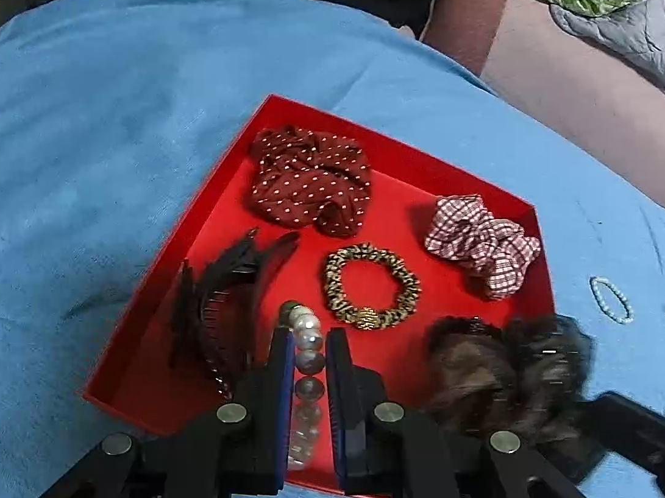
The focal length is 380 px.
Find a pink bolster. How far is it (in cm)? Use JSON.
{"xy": [588, 104], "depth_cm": 46.5}
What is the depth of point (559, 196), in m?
0.364
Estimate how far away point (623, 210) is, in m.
0.404
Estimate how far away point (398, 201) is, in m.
0.276
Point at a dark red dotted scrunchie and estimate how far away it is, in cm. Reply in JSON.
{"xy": [308, 189], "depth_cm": 21.9}
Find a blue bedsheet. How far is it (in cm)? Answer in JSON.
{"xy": [70, 153], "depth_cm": 22.9}
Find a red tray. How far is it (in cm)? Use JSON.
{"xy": [143, 354], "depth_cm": 16.3}
